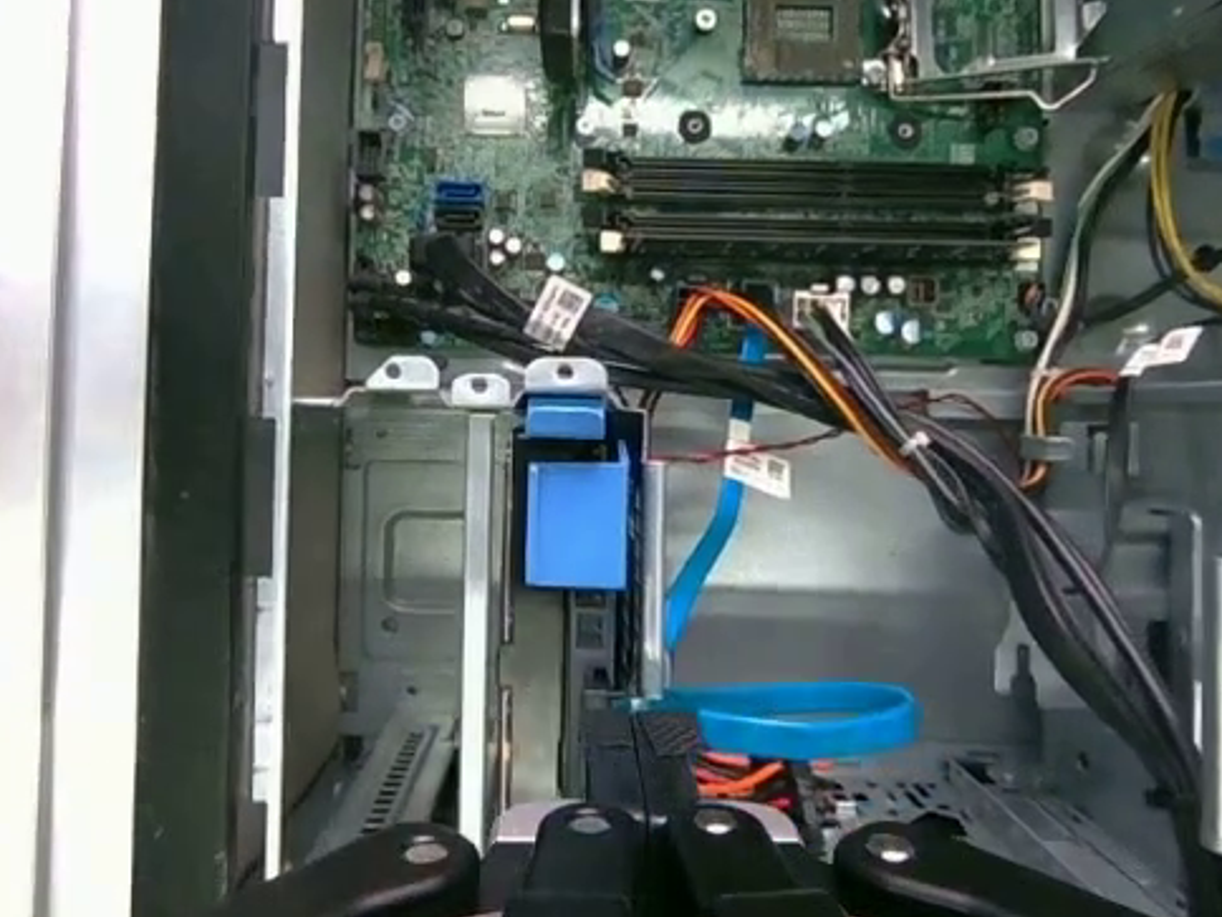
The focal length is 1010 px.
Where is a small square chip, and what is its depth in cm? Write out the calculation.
Position in the image: (804, 11)
Opposite edges: (746, 24), (862, 28)
Size in the image = sqrt((862 - 746)^2 + (28 - 24)^2) = 116 px
Real size: about 4.1 cm
Distance = focal length * real size / size in the image = 1010 * 4.1 / 116 = 35.7 cm
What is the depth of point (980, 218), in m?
0.34
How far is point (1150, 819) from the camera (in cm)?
29.1
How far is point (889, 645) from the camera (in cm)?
36.5
